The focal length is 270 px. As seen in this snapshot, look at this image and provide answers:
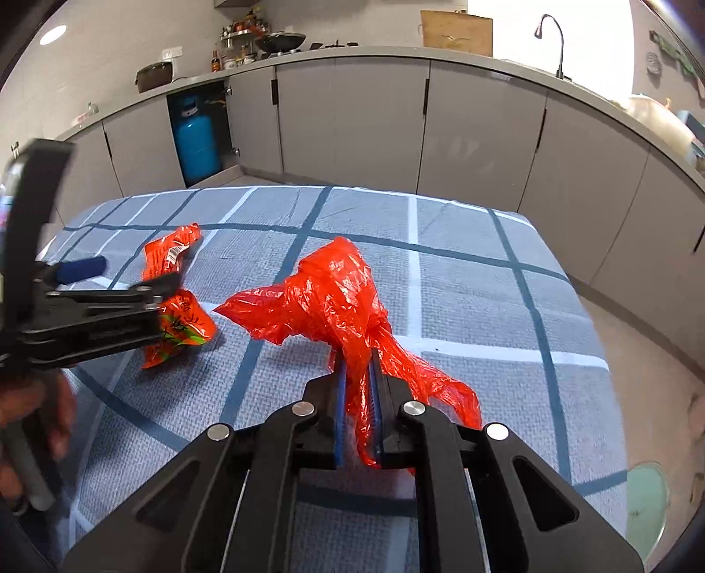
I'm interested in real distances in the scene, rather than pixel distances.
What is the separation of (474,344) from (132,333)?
8.25 inches

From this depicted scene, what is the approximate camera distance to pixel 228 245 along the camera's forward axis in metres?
0.245

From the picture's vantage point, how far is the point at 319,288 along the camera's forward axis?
0.115 metres

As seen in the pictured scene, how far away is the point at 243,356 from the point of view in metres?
0.167

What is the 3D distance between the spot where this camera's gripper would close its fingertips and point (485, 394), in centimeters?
8.8

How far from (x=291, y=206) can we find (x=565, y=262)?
107.4cm

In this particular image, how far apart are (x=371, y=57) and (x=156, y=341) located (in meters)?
1.161

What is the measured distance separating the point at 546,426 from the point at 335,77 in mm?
1290

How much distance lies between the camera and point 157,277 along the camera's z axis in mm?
146

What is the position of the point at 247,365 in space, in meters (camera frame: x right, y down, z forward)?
(-0.068, 0.049, 0.162)

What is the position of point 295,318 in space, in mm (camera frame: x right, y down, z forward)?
(-25, 12, 115)

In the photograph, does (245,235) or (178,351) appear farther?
(245,235)

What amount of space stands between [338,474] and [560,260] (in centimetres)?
113.8

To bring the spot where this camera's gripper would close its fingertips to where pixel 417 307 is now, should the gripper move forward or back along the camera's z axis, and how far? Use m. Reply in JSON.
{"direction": "forward", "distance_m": 0.067}

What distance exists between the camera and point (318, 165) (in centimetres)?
128.6

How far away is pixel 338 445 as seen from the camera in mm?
65

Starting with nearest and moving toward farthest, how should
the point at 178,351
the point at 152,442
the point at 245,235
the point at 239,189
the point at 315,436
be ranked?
1. the point at 315,436
2. the point at 152,442
3. the point at 178,351
4. the point at 245,235
5. the point at 239,189

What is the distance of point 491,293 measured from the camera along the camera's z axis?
207mm

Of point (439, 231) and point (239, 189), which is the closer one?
point (439, 231)

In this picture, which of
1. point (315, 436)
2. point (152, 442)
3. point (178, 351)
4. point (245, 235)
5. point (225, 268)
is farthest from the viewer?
point (245, 235)

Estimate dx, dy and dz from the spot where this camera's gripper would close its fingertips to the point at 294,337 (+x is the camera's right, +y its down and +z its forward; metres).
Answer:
(-0.041, -0.004, 0.049)

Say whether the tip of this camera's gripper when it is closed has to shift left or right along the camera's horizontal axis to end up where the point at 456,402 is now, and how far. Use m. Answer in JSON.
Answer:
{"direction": "right", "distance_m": 0.052}

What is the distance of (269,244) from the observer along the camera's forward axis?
24.4 cm

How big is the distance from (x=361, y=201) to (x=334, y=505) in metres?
0.289

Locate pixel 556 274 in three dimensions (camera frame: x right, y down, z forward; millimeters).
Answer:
(216, -16, 230)

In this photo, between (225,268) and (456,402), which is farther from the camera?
(225,268)

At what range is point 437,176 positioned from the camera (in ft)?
3.231
